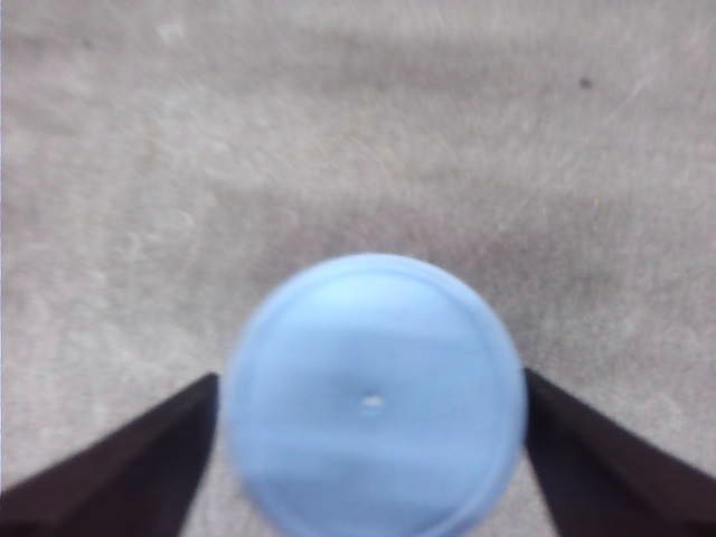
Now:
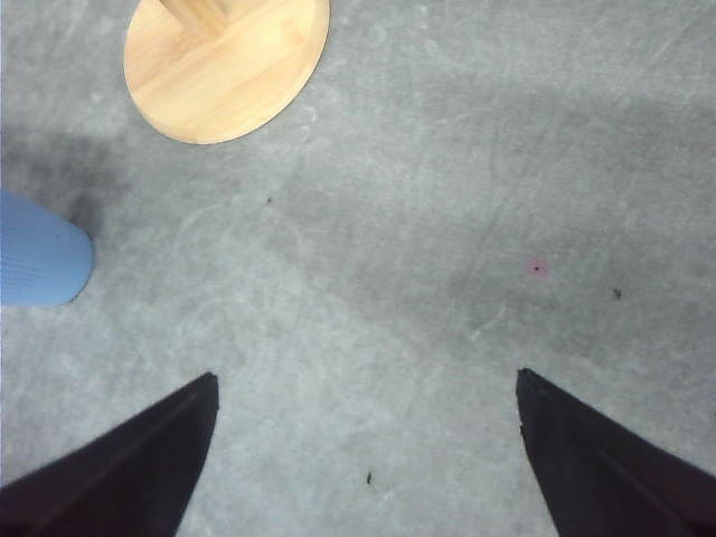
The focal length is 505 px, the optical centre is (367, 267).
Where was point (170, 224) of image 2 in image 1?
out of view
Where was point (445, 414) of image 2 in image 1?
out of view
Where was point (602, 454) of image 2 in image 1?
on the gripper
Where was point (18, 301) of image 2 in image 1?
out of view
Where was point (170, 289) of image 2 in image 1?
out of view
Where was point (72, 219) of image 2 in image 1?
out of view
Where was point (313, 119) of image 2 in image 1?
out of view
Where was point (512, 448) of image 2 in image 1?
out of view
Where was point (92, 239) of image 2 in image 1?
out of view
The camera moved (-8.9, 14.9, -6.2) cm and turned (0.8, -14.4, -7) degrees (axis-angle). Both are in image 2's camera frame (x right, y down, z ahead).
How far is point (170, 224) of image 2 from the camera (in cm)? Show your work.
In image 1: out of view, so can't triangulate
Depth by eye ≈ 32.4 cm
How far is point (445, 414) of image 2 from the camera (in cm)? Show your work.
In image 1: out of view, so can't triangulate
Depth by eye ≈ 24.8 cm
